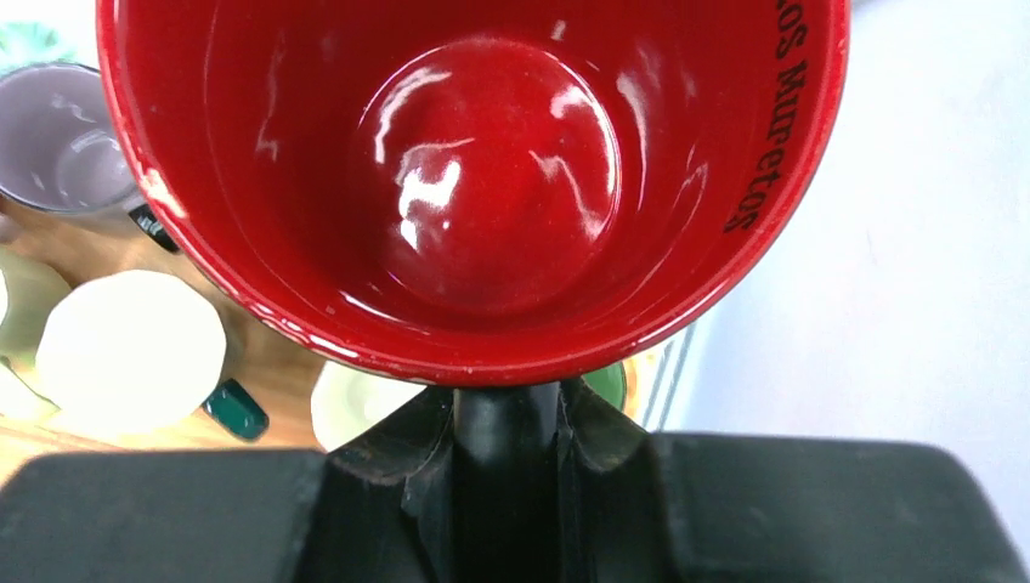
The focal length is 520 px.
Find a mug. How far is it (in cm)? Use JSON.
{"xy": [477, 191], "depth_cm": 13.8}
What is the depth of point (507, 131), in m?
0.139
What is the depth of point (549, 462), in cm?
9.4
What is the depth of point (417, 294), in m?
0.134
